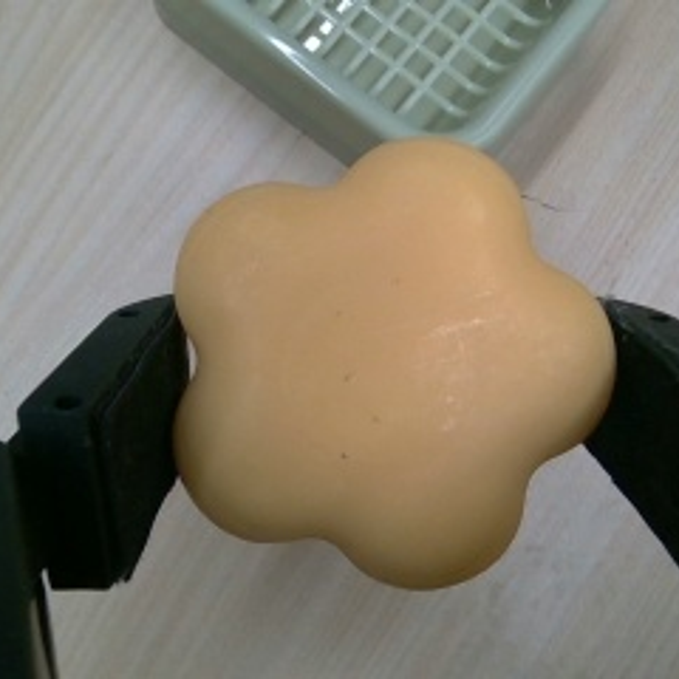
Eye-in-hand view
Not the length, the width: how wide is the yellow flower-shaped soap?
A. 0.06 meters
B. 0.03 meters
A. 0.06 meters

